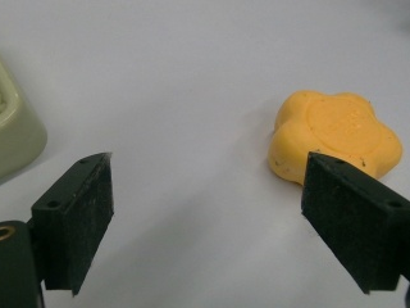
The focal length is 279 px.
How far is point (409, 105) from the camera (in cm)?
19.9
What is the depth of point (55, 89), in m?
0.20
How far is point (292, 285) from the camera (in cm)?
13.1
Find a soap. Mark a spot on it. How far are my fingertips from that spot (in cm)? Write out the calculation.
Where the fingertips would meet: pixel (201, 172), depth: about 11.4 cm
Soap: pixel (335, 135), depth: about 13.7 cm
Ahead = object depth - fingertip depth = 13.7 - 11.4 = 2.3 cm
Right of the fingertips: about 6.8 cm
Down from the fingertips: about -1.7 cm
Total distance = sqrt(ahead^2 + right^2 + down^2) = sqrt(2.3^2 + 6.8^2 + (-1.7)^2) = 7.4 cm
